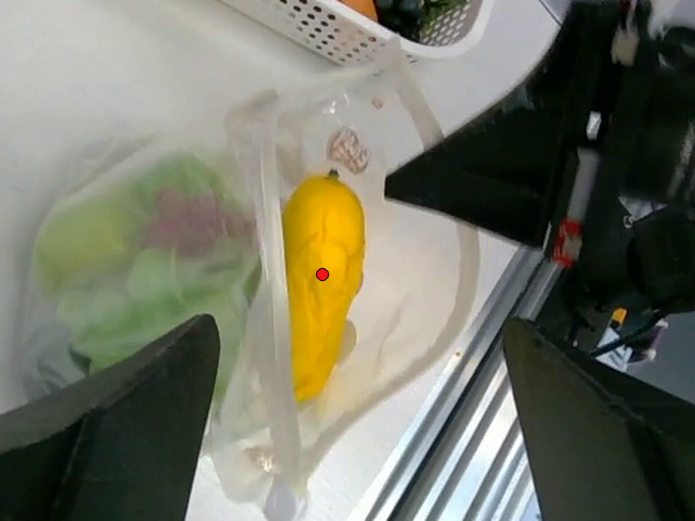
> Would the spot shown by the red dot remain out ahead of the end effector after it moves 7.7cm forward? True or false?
True.
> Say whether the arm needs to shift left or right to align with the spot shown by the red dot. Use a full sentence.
To line up with the spot shown by the red dot, the gripper must shift left.
